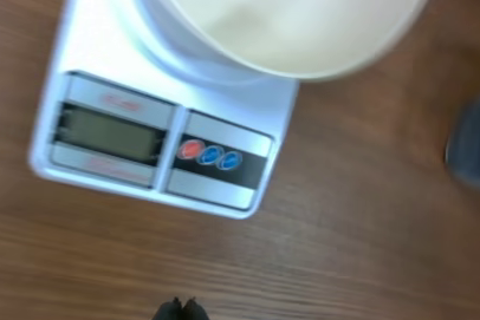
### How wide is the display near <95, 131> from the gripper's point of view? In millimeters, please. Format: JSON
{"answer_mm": 21}

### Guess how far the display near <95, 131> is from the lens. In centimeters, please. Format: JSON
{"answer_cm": 22.4}

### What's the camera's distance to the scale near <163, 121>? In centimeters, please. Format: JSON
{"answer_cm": 23.5}

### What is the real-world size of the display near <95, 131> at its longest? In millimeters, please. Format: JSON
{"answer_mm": 55}

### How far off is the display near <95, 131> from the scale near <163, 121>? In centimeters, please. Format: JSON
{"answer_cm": 4.2}

